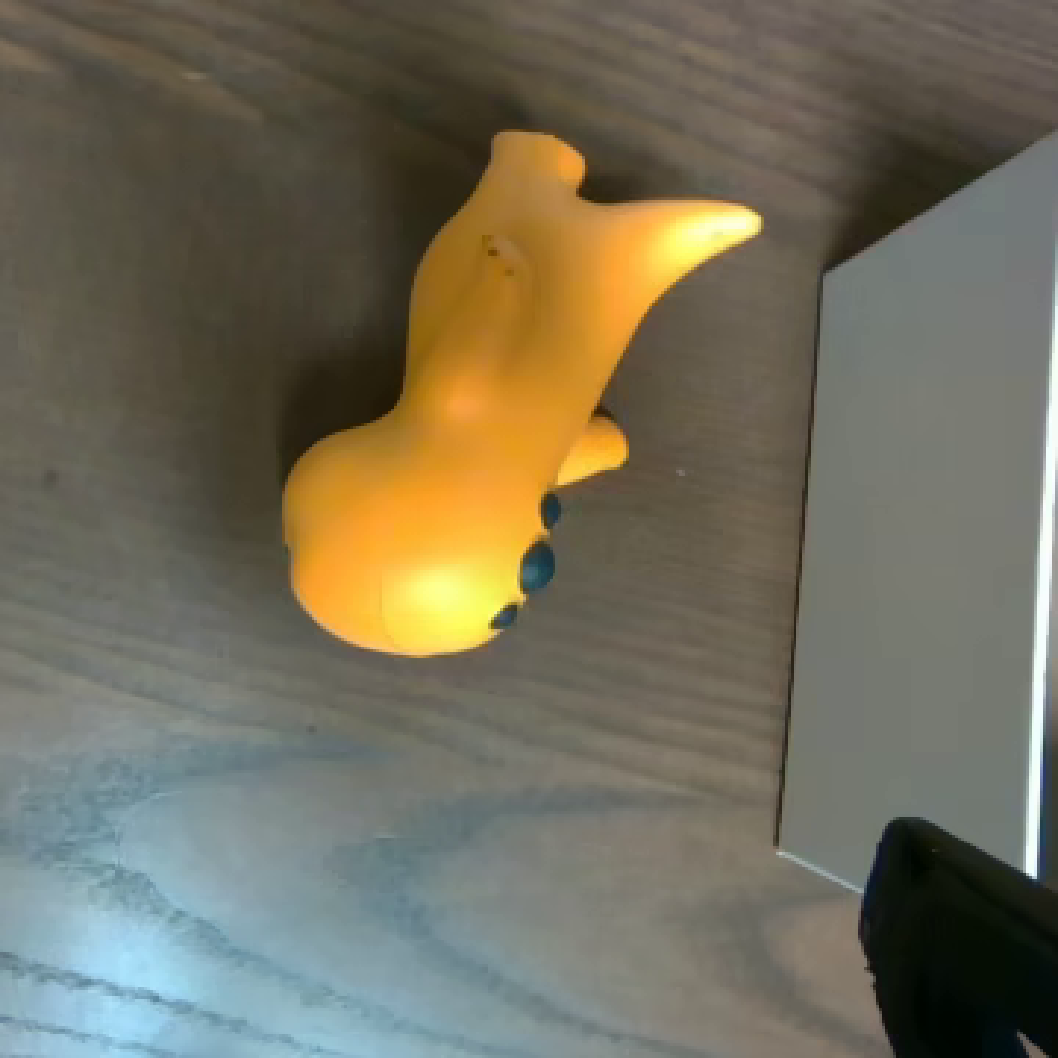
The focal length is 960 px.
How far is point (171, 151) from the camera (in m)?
0.287
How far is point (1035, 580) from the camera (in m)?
0.204
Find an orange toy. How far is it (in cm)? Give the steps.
Location: (424, 509)
Endpoints: (351, 641), (616, 207)
Apparent size = √((616 - 351)² + (641 - 207)²) = 509 px
Actual size ≈ 12.8 cm
Depth = focal length · actual size / apparent size = 960 · 12.8 / 509 = 24.1 cm
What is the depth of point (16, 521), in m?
0.272
